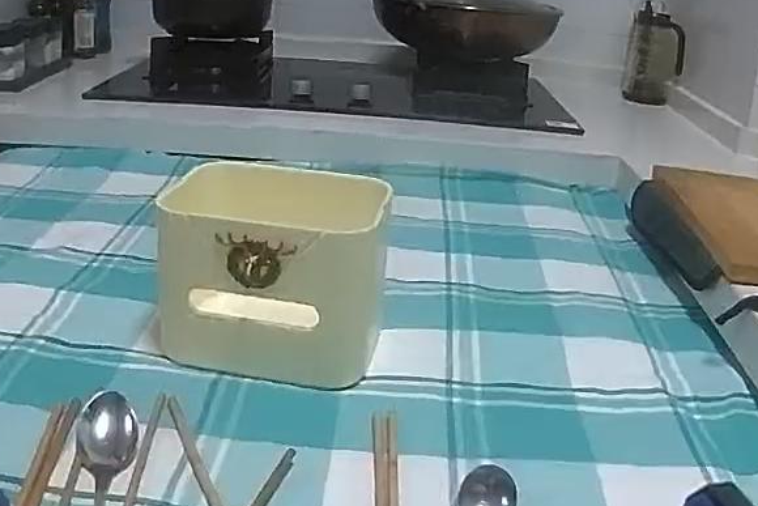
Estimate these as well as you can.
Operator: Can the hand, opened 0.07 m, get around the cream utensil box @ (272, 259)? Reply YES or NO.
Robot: NO.
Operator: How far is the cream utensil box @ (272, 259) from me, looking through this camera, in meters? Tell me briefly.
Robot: 0.548 m or so.
